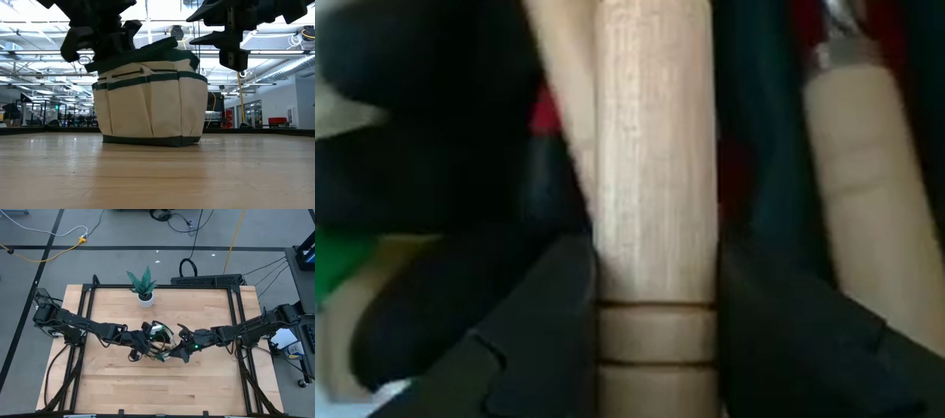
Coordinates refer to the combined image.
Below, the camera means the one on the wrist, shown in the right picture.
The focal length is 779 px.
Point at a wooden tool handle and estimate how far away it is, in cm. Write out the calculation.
Position in the image: (653, 96)
Edges: (596, 180), (716, 180)
Apparent span = 716 − 596 = 120 px
Physical span ≈ 1.6 cm
Depth = focal length × physical span ÷ apparent span = 779 × 1.6 ÷ 120 = 10.4 cm
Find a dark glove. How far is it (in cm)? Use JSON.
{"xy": [435, 166], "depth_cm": 16.4}
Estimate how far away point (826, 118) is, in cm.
13.3
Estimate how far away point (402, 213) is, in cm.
16.4
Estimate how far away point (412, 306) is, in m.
0.15
